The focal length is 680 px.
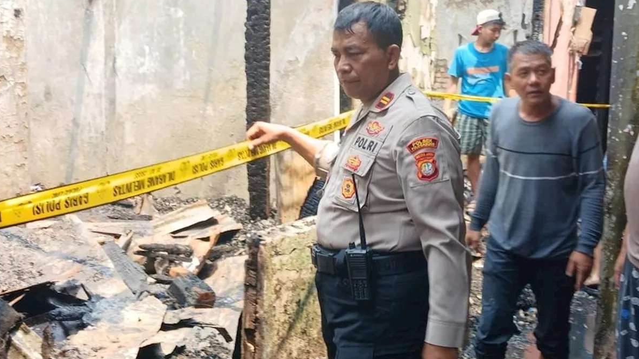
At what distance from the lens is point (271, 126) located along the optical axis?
2.79 meters

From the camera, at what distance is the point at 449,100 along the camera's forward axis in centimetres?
819

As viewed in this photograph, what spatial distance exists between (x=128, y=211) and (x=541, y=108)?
5640 millimetres

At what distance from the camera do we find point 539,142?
315 centimetres

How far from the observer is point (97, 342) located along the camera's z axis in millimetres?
3419

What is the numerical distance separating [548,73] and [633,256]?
118cm

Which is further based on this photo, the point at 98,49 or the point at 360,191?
the point at 98,49

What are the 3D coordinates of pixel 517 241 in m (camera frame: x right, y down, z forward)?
(0.93, 0.29, 3.17)

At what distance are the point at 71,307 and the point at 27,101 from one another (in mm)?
1390

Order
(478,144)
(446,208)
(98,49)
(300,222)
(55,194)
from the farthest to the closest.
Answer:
(98,49)
(478,144)
(300,222)
(55,194)
(446,208)

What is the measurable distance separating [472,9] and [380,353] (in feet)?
31.5

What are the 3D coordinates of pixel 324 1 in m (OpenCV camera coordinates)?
(0.06, -2.04, 7.72)

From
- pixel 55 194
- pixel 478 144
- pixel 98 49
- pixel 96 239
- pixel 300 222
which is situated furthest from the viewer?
pixel 98 49

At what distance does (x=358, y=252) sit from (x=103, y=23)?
757 centimetres

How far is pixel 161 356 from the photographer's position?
3.64 metres

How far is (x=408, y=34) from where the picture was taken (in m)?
6.35

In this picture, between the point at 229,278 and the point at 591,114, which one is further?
the point at 229,278

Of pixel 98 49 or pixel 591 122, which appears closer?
pixel 591 122

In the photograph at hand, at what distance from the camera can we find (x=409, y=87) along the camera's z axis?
2.10m

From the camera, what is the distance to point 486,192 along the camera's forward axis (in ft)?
11.3

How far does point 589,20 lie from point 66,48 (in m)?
6.91

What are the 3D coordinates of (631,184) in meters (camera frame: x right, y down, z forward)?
(1.05, 0.02, 2.29)

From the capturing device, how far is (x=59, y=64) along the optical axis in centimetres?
874
